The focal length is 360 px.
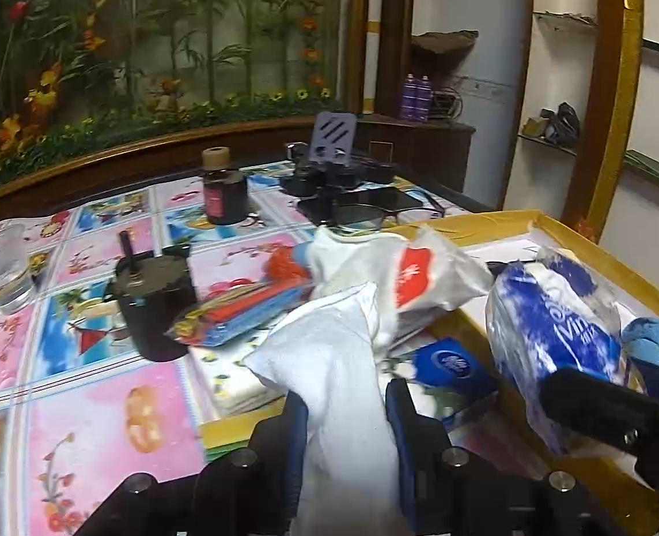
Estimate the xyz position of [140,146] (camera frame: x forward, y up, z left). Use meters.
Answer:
(1.073, 0.436, 0.669)

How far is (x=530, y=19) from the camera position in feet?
3.000

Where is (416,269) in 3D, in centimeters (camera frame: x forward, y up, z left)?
(20.2, 0.0, -5.1)

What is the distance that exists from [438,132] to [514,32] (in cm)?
65.9

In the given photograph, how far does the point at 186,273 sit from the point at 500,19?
180.3 centimetres

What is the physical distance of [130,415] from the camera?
18.7 centimetres

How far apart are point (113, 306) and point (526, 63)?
4.685 ft

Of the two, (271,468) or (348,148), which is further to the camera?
(348,148)

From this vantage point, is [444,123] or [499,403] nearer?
[499,403]

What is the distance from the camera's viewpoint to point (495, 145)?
152.0cm

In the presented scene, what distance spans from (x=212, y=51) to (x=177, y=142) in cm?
39.7

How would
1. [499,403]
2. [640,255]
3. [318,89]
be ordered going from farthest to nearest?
1. [318,89]
2. [640,255]
3. [499,403]

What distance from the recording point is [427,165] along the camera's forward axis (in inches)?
62.05

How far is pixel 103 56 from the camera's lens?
903mm

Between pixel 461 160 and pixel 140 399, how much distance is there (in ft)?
5.830

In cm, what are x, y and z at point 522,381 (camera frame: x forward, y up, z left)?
(10.9, -4.0, -6.9)

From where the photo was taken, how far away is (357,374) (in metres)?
0.116

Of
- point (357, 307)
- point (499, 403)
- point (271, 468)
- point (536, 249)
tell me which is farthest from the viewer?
point (536, 249)

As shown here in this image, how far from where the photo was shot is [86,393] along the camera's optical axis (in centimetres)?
19.7

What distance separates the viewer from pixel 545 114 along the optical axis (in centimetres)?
112.8

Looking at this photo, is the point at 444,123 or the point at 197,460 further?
the point at 444,123

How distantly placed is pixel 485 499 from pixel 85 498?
20.4 centimetres

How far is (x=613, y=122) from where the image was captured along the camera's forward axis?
882 millimetres
